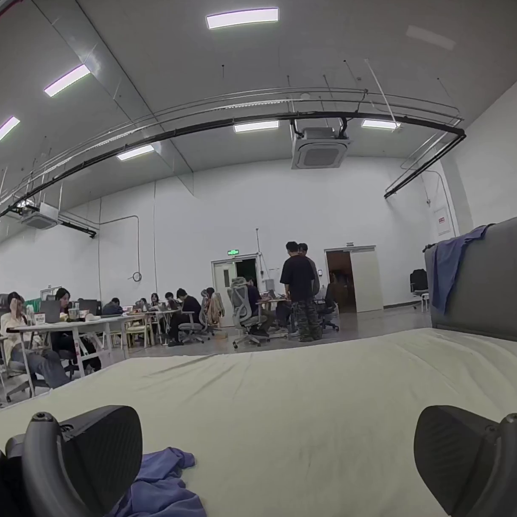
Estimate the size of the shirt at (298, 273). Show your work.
Real span ≈ 72.4 cm
Endpoints: (294, 300), (301, 255)
Span in pixels = √((301 − 294)² + (300 − 255)²) = 46 px
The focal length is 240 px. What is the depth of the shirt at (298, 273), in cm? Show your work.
Depth = focal length × real span ÷ span in pixels = 240 × 72.4 ÷ 46 = 377.7 cm
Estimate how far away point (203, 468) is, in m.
0.364
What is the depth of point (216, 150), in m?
6.467
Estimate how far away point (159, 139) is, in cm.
346.3
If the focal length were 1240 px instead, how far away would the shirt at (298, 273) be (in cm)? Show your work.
Depth = focal length × real span ÷ span in pixels = 1240 × 72.4 ÷ 46 = 1951.7 cm
